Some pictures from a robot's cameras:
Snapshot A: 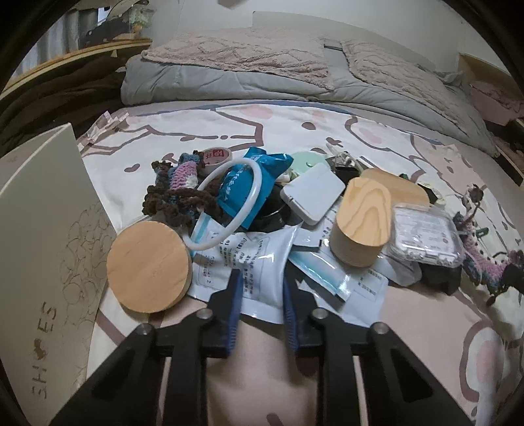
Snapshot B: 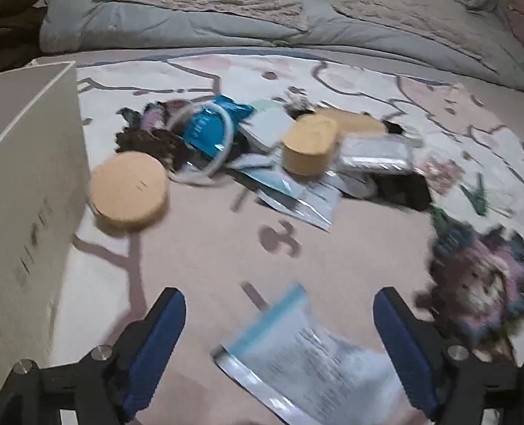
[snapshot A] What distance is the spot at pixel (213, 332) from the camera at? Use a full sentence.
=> The camera's distance to the spot at pixel (213, 332) comes out to 7.1 centimetres.
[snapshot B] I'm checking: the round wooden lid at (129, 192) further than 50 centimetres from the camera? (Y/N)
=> N.
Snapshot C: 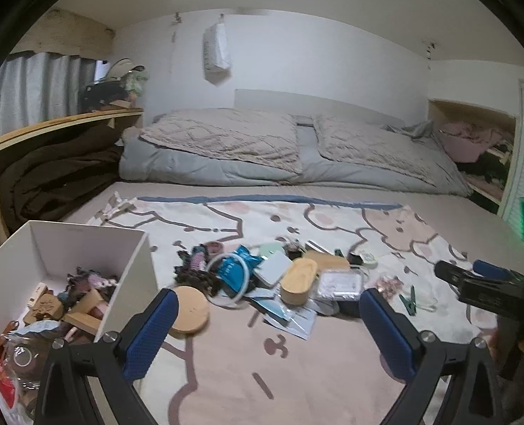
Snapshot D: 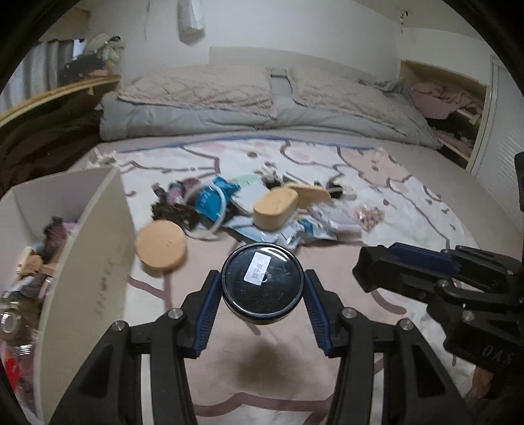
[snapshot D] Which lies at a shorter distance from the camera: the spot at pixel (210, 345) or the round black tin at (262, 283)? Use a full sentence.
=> Measured from the camera, the closer of the spot at pixel (210, 345) and the round black tin at (262, 283) is the round black tin at (262, 283).
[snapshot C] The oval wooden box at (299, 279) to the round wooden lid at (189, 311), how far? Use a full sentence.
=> A string stretched from the oval wooden box at (299, 279) to the round wooden lid at (189, 311) would measure 15.9 centimetres.
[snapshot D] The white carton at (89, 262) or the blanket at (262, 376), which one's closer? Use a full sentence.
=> Between the blanket at (262, 376) and the white carton at (89, 262), the lens is nearest to the white carton.
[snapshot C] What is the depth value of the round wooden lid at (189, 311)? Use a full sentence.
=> The image puts the round wooden lid at (189, 311) at a depth of 25.4 centimetres.
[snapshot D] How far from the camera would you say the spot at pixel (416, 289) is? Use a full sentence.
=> The camera sees the spot at pixel (416, 289) at a depth of 7.8 centimetres.
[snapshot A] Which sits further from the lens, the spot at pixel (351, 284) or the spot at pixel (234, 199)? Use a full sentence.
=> Of the spot at pixel (234, 199) and the spot at pixel (351, 284), the more distant from the viewpoint is the spot at pixel (234, 199).
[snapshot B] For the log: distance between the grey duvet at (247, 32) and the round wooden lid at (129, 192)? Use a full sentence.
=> The segment joining the grey duvet at (247, 32) and the round wooden lid at (129, 192) has a length of 65.2 centimetres.
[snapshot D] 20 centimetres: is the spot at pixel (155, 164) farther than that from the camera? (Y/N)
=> Y.
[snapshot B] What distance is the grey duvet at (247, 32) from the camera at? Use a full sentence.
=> The camera is separated from the grey duvet at (247, 32) by 68.7 centimetres.
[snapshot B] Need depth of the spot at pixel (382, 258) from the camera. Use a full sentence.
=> Measured from the camera, the spot at pixel (382, 258) is 21.5 centimetres away.
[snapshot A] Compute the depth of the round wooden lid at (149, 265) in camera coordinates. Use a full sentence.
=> From where the picture was taken, the round wooden lid at (149, 265) is about 12.1 centimetres away.
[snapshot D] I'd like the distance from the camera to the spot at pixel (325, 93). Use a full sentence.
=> The spot at pixel (325, 93) has a depth from the camera of 77.1 centimetres.
